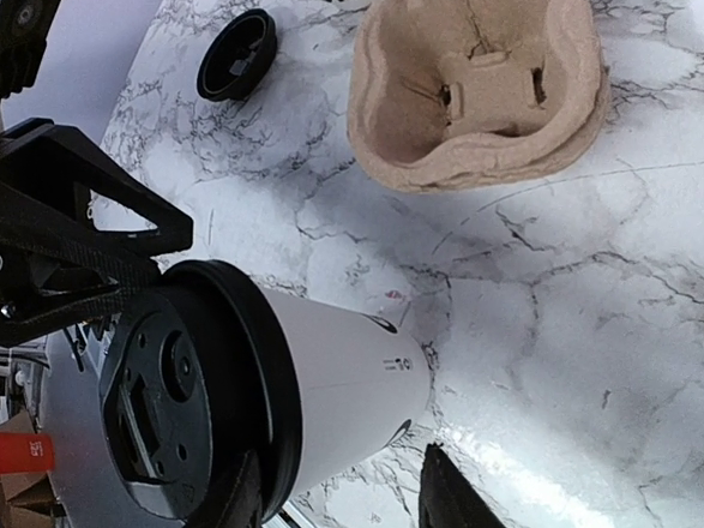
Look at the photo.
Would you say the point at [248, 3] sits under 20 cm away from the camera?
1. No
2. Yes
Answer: 1
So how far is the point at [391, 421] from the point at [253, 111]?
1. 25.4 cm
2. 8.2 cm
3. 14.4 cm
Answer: 1
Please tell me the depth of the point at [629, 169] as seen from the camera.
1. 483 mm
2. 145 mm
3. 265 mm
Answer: 2
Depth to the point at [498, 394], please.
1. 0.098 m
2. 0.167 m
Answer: 2
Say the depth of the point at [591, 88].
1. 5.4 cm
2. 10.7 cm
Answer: 2
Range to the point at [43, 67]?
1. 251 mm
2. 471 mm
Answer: 2
